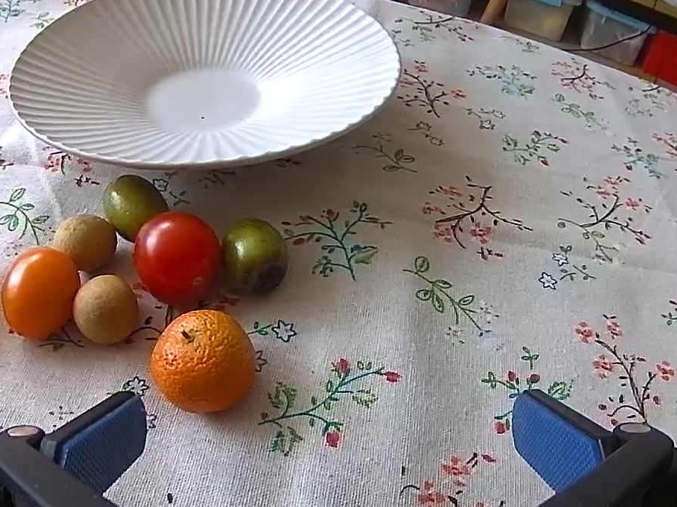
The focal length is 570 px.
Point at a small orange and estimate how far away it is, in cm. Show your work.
Position in the image: (204, 362)
Edges: (150, 361), (255, 361)
Size in pixels = 255 − 150 = 105 px
Real size ≈ 3.6 cm
Depth = focal length × real size / size in pixels = 570 × 3.6 / 105 = 19.5 cm
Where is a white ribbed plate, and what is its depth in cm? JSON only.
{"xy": [208, 71], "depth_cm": 32.6}
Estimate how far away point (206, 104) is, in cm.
30.7
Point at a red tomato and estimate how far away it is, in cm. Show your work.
Position in the image: (179, 252)
Edges: (177, 211), (177, 305)
Size in pixels = 305 − 211 = 94 px
Real size ≈ 3.6 cm
Depth = focal length × real size / size in pixels = 570 × 3.6 / 94 = 21.8 cm
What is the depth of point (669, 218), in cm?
29.8
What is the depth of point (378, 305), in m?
0.230
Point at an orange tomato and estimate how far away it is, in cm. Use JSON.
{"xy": [39, 286], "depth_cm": 19.5}
